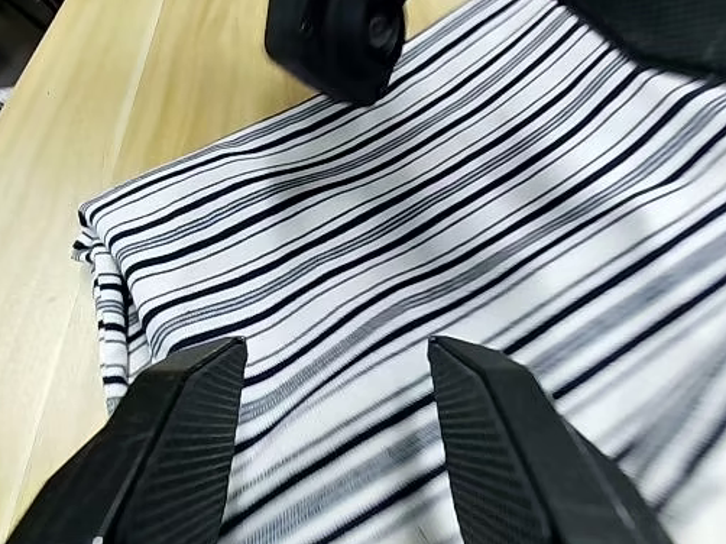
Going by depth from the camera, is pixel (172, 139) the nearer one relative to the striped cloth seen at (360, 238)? no
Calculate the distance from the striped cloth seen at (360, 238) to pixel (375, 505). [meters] 0.097 meters
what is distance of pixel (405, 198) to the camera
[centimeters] 18.2 centimeters
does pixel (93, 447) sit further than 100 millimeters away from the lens no
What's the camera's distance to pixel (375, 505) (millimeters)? 108 millimeters
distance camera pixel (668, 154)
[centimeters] 16.5 centimeters
